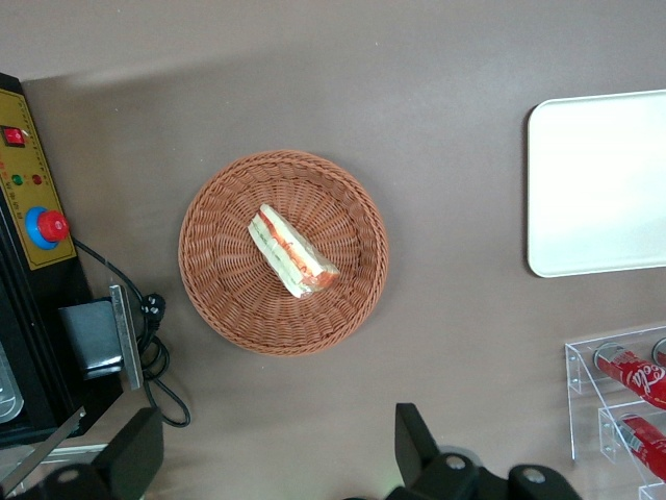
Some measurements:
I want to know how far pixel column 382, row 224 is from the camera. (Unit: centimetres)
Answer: I'd say 55.8 cm.
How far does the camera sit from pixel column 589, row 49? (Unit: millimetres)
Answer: It's about 575 mm away.
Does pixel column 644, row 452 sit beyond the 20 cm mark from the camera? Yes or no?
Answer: yes
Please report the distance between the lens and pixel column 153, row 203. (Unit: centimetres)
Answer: 59.8 cm from the camera.
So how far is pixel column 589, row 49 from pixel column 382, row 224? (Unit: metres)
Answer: Straight line: 0.391 m.
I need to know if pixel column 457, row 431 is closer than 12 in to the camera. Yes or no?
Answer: no
